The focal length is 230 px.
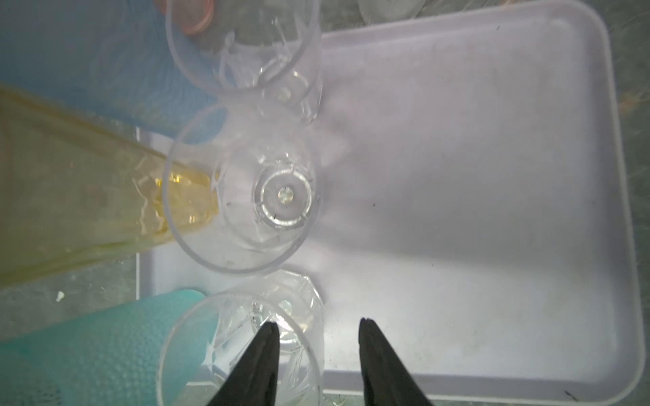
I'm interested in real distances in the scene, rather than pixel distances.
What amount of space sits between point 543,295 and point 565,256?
0.03 meters

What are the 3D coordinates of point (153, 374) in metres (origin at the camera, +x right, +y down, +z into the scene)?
(-0.092, 0.090, 0.127)

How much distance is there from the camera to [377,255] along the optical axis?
18.7 centimetres

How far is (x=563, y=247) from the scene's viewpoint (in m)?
0.17

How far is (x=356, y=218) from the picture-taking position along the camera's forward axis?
0.19m

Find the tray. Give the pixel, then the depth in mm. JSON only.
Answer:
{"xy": [493, 210], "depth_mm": 176}

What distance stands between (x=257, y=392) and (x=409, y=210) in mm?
158

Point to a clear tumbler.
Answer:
(225,337)

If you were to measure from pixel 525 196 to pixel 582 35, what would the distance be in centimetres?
11.9

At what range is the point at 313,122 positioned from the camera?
20.0cm

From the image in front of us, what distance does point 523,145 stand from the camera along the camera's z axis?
6.88 inches

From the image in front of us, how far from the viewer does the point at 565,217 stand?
0.551 ft

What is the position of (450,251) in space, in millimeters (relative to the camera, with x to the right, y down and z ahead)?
(105, 37, 179)

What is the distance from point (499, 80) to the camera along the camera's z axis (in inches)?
7.07

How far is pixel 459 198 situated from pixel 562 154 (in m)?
0.08

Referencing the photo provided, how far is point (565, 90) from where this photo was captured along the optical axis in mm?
172
